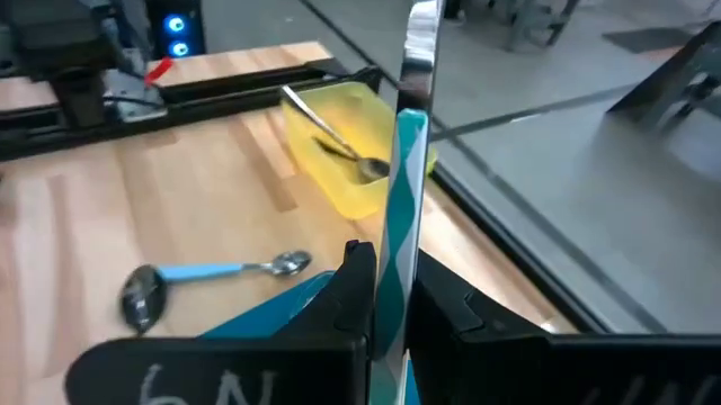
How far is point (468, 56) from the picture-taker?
110.19 inches

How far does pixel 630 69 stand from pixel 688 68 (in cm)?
100.8

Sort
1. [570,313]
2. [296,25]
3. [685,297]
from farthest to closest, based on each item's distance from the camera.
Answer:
[296,25] > [685,297] > [570,313]

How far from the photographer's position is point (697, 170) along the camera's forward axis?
2.19m

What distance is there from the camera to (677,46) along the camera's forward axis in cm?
357.1

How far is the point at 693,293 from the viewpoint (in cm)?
154.5

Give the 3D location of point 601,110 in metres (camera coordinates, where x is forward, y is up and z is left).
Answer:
(2.525, 0.633, -1.689)

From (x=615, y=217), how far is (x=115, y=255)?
2093 millimetres

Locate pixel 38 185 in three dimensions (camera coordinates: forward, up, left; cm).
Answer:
(39.9, 1.8, 35.1)

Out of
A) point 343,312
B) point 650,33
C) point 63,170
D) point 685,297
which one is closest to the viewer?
point 343,312

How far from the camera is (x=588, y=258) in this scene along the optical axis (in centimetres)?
159.3

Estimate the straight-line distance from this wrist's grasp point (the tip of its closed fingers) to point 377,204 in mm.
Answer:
329

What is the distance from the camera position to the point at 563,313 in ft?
1.25

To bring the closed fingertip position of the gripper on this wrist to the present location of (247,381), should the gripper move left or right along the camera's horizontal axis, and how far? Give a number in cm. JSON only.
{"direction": "left", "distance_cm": 2.2}

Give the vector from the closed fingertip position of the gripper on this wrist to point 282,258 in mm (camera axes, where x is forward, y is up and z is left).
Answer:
(268, -39, 88)

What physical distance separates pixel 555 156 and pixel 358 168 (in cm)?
197.0

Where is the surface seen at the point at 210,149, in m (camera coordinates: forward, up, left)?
(0.479, 0.069, 0.193)

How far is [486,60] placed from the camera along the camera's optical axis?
2.81 m

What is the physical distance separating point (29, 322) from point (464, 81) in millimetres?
2615

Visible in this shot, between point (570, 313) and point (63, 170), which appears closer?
point (570, 313)

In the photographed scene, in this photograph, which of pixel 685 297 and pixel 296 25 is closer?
pixel 685 297

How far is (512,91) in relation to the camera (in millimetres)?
2522

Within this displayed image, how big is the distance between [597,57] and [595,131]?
4.068 feet

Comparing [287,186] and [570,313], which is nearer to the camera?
[570,313]

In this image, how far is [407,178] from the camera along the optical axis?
75 mm

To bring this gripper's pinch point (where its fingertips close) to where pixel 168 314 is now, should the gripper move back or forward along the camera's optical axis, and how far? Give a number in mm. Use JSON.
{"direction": "forward", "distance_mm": 215}

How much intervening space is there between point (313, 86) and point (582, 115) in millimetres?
2464
